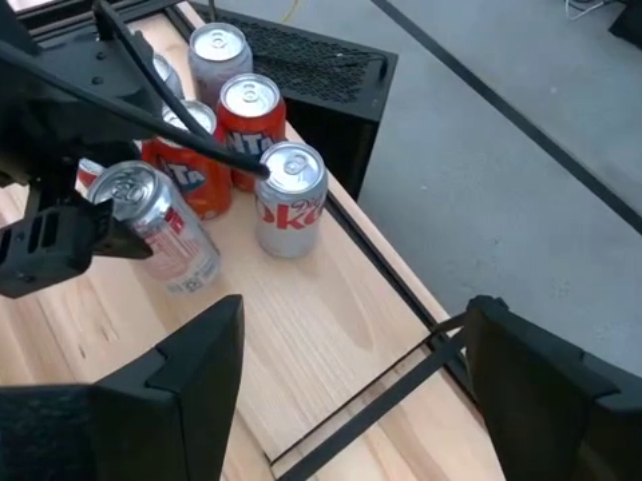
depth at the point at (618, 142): 1.8 m
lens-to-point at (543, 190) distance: 1.7 m
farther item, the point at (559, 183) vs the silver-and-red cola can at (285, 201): The point at (559, 183)
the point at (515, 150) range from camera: 1.7 m
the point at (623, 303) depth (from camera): 1.5 m
